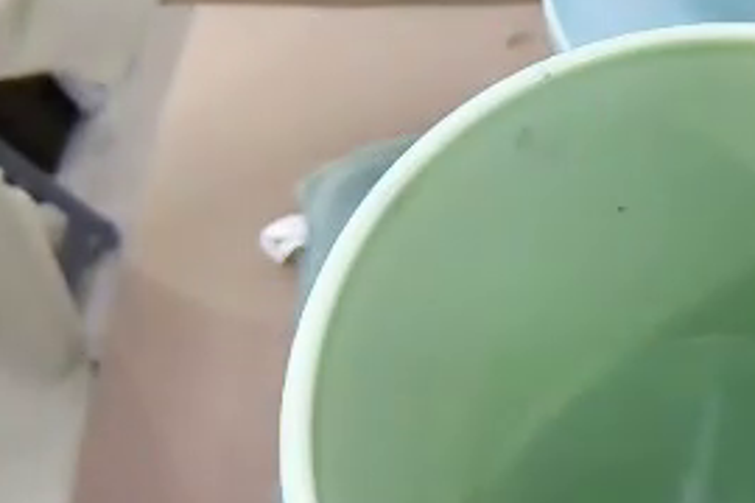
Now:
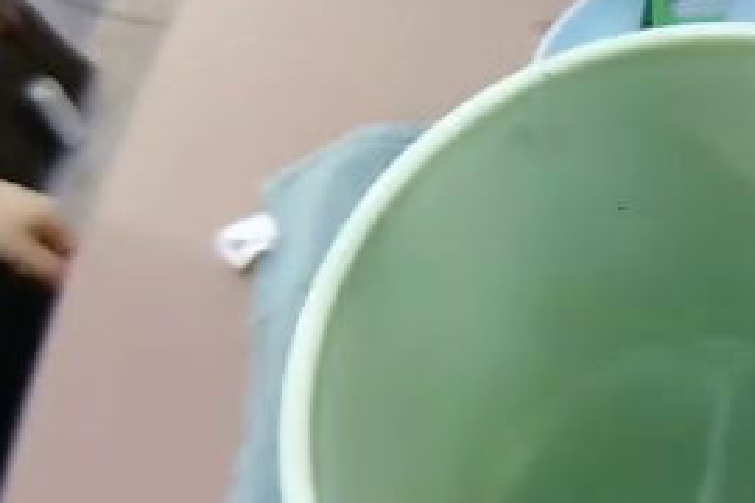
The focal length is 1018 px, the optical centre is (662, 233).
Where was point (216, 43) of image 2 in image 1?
[227, 62]
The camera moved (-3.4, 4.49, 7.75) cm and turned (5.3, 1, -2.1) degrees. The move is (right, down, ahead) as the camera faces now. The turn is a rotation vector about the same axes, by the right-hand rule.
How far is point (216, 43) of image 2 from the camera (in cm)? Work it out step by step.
Match in image 1: (227, 62)
Lens distortion: too large to triangulate
Depth ≈ 54.2 cm
